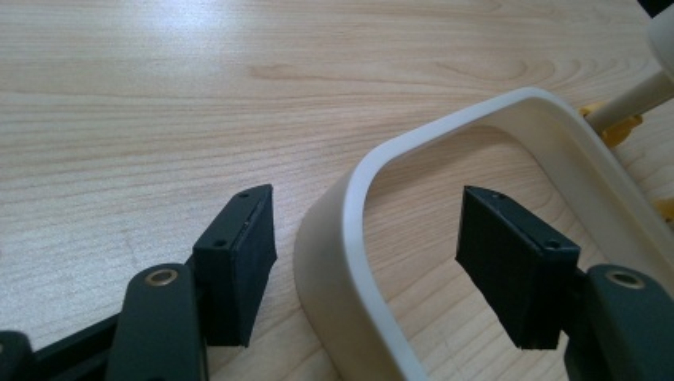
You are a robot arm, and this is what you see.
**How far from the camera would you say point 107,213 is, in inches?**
Depth: 3.8 inches.

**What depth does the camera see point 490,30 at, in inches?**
Its depth is about 9.9 inches.

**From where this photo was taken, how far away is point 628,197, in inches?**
About 6.9 inches from the camera.

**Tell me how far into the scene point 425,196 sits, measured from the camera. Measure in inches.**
I'd estimate 6.0 inches.

